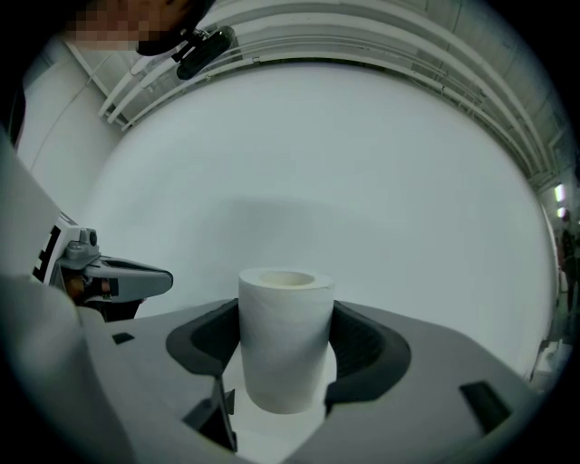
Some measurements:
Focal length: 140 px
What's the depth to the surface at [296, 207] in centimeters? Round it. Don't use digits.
twenty-two centimetres
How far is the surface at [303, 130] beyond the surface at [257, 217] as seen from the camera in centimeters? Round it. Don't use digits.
six centimetres
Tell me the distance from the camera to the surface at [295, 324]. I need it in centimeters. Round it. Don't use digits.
six centimetres
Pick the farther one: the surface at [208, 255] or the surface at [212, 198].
the surface at [212, 198]
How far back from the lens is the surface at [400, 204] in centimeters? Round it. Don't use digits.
twenty-one centimetres
